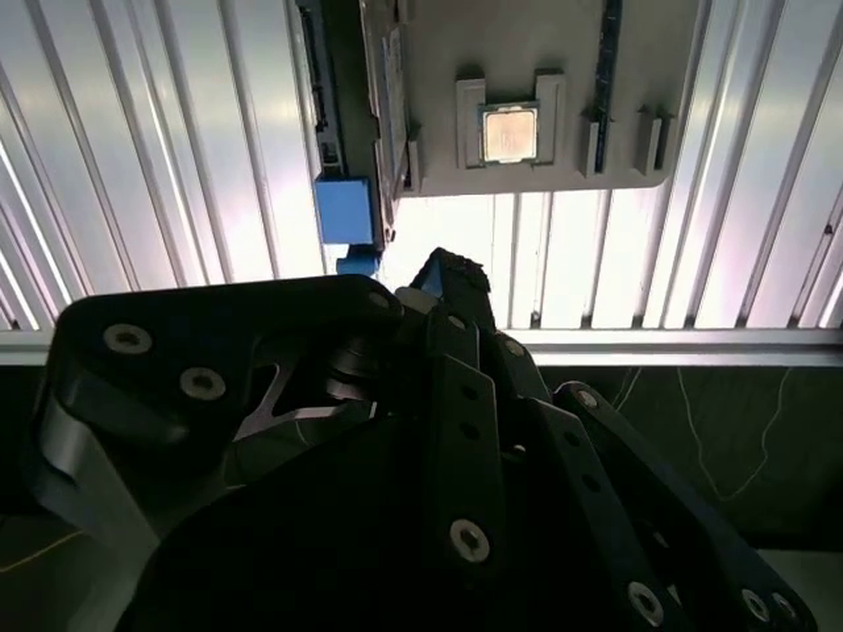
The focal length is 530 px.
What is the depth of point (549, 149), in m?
0.329
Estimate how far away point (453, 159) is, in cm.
34.2
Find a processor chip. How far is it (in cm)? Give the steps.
Position in the image: (510, 128)
Endpoints: (509, 107), (509, 162)
Span in the image = 162 − 107 = 55 px
True span ≈ 3.3 cm
Distance from the camera = focal length × true span ÷ span in the image = 530 × 3.3 ÷ 55 = 31.8 cm
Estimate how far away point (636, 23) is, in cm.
29.7
